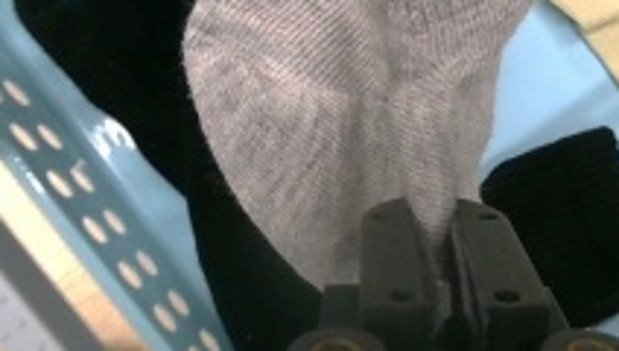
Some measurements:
Looking through the camera, the surface at [562, 77] is about 210 mm away.
Looking through the camera, the surface at [4, 27] is about 206 mm away.
Looking through the camera, the surface at [179, 232] is about 208 mm away.
Looking through the camera, the surface at [521, 92] is about 210 mm away.
Looking through the camera, the surface at [200, 285] is about 207 mm away.
